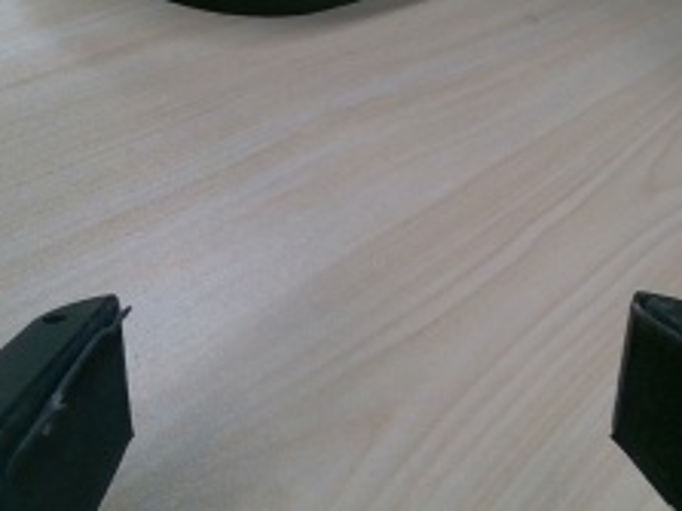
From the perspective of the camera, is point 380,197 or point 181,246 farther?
point 380,197

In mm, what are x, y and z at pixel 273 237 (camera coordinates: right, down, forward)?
(-18, -5, 170)

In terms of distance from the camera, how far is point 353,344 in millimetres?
163

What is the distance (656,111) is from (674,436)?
210 millimetres

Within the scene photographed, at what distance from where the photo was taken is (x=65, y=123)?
0.542ft

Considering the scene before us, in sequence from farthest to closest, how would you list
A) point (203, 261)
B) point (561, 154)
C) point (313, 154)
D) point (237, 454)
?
point (561, 154), point (313, 154), point (203, 261), point (237, 454)

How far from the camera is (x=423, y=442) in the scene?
15.6 cm

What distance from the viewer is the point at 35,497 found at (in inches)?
2.65

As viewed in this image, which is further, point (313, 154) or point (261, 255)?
point (313, 154)

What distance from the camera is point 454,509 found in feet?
0.493

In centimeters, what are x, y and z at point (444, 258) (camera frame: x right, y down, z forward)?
(2.9, 0.1, 18.8)

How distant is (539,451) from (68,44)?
6.43 inches

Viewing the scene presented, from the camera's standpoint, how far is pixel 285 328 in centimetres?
15.8

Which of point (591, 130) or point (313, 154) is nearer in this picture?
point (313, 154)

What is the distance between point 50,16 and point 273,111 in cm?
6.6

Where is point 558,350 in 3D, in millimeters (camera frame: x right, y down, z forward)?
(60, 26, 185)

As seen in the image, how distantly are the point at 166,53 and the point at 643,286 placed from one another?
160 mm

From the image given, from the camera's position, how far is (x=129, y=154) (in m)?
0.167

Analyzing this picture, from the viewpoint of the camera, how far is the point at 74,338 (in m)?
0.081

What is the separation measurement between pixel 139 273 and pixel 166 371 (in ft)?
0.081

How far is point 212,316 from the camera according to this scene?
15.3 cm

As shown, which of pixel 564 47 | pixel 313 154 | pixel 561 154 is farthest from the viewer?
pixel 564 47

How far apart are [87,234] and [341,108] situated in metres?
0.087
